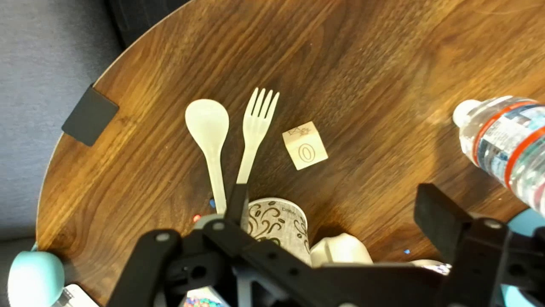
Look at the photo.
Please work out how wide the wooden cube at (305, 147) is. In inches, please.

Approximately 1.2 in.

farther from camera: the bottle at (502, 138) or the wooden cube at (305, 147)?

I'd go with the wooden cube.

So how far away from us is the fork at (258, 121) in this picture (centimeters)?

About 28.3 cm.

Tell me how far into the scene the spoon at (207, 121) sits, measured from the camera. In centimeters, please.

Looks like 27.4 cm.

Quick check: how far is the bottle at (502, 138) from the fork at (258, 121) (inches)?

Roughly 7.4 in in a straight line.

